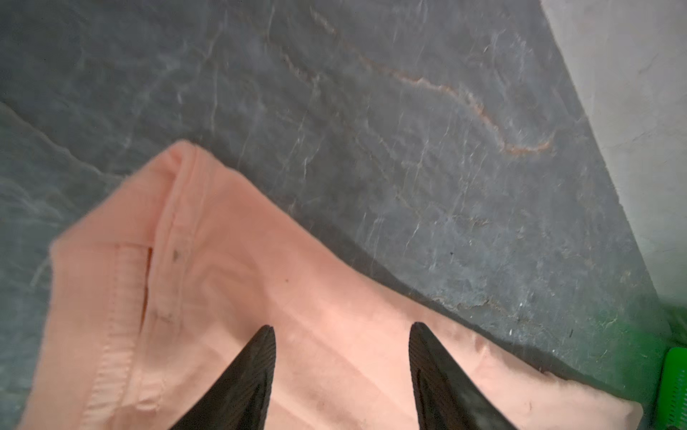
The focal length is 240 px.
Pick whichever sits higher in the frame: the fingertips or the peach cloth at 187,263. the peach cloth at 187,263
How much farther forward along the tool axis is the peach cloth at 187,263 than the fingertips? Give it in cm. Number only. 1.6
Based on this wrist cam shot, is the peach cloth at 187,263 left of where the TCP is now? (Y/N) Y
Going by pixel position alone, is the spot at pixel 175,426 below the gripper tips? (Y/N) Y
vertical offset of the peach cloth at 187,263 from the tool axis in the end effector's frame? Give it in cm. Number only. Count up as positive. 2.4
